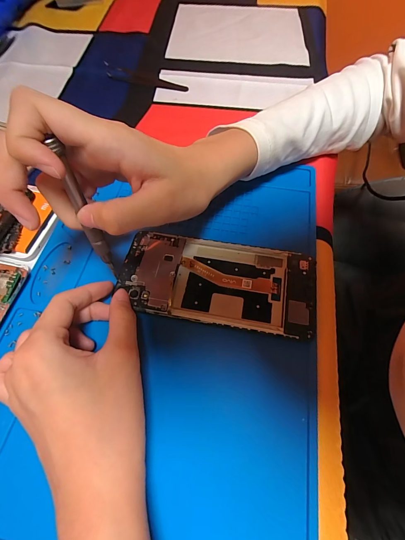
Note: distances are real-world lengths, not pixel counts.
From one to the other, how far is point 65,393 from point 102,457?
0.112ft

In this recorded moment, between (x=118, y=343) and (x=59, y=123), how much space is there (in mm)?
117

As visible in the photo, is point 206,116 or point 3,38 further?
point 3,38

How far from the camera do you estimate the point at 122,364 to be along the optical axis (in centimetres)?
14.9

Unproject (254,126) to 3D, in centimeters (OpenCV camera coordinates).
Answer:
(4.1, -11.4, 21.3)

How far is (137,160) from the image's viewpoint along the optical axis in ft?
0.47

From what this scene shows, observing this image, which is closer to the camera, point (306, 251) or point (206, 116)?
point (306, 251)

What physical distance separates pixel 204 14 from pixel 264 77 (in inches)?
8.45

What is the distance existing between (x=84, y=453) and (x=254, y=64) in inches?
18.54

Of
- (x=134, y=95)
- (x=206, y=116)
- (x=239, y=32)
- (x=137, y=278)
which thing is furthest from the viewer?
(x=239, y=32)

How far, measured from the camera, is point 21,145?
4.69 inches

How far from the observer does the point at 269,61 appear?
14.85 inches

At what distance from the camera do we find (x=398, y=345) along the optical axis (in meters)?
0.34

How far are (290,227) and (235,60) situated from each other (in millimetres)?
298

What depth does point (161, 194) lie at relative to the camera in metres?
0.15

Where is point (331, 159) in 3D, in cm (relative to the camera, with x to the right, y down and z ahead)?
(14.1, -12.1, 29.4)

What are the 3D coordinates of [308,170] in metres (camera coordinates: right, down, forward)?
(0.107, -0.100, 0.271)

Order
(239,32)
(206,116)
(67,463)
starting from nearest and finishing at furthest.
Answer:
(67,463) → (206,116) → (239,32)

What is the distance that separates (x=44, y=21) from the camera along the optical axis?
448 millimetres

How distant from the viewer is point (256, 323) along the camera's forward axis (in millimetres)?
192

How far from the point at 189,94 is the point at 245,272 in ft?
0.87

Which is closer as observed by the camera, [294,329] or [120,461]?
[120,461]

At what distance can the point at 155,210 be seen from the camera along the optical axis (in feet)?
0.49
